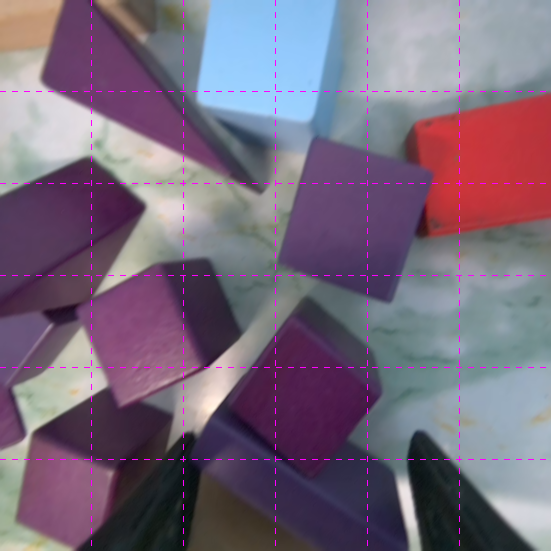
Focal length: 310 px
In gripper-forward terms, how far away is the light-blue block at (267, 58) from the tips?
2.7cm.
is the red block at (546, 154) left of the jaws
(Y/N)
N.
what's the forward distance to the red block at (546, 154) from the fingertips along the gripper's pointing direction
2.5cm.
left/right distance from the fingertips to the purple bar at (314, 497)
0.4cm to the right.
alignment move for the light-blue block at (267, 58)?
0.8cm to the left, then 9.8cm up.
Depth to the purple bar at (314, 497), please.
8.2cm.
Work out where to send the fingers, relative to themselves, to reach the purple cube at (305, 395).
0.2cm to the right, then 2.4cm up, then 0.3cm back.
